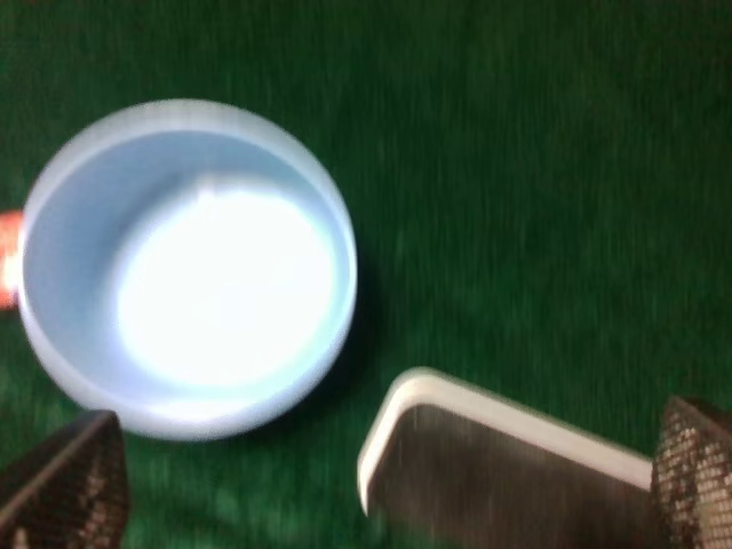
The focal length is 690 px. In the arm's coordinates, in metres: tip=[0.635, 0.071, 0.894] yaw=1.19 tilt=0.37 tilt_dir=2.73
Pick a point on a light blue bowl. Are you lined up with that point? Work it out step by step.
Light blue bowl: pixel (187, 292)
Going straight down, the gripper lands at: (367, 339)
Gap right in the picture ≈ -0.076 m
Gap up in the picture ≈ 0.021 m
Picture right, in the arm's axes = (cos(yaw), sin(yaw)) = (cos(1.19), sin(1.19)) = (0.372, 0.928)
Picture up, in the arm's axes = (-sin(yaw), cos(yaw)) = (-0.928, 0.372)
Move = gap right · picture right + gap up · picture up = -0.076 · (0.372, 0.928) + 0.021 · (-0.928, 0.372) = (-0.048, -0.063) m
New position = tip + move = (0.635, 0.071) + (-0.048, -0.063) = (0.587, 0.008) m
Distance to move = √((-0.048)² + (-0.063)²) = 0.079 m
Lined up (within 0.02 m)? 0.079 ≥ 0.02, so no
